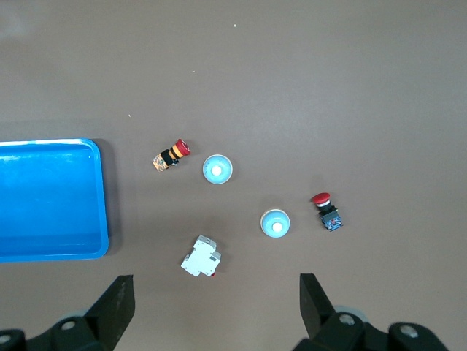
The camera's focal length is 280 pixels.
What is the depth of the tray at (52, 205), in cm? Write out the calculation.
Real size ≈ 26.1 cm
Opposite edges: (49, 139), (54, 259)
Size in pixels = √((54 − 49)² + (259 − 139)²) = 120 px
Depth = focal length × real size / size in pixels = 280 × 26.1 / 120 = 60.9 cm
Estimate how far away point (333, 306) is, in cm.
64.9
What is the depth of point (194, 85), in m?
0.598
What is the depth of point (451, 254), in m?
0.628
